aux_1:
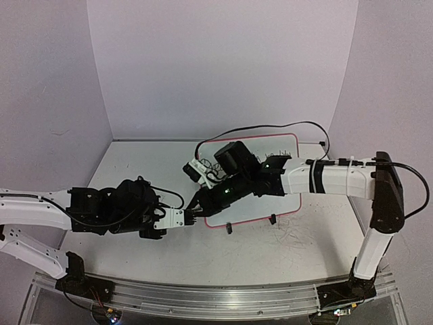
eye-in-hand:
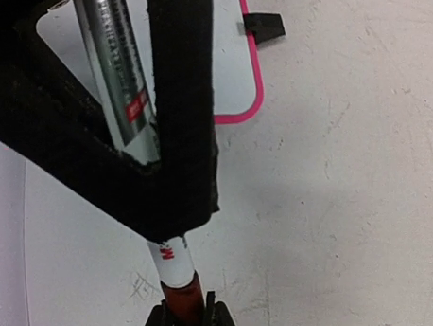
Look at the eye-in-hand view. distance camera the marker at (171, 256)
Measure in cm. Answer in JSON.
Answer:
{"result_cm": 7.6}
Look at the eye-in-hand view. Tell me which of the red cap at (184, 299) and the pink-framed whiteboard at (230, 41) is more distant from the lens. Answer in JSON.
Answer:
{"result": "pink-framed whiteboard"}
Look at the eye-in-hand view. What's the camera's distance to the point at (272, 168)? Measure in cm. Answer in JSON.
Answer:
{"result_cm": 25.5}
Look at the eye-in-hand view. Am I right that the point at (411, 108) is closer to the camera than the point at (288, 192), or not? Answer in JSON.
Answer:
{"result": true}
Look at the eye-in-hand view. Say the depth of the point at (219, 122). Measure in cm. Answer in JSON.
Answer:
{"result_cm": 22.0}
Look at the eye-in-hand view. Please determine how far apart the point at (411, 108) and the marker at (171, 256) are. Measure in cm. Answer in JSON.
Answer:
{"result_cm": 19.6}
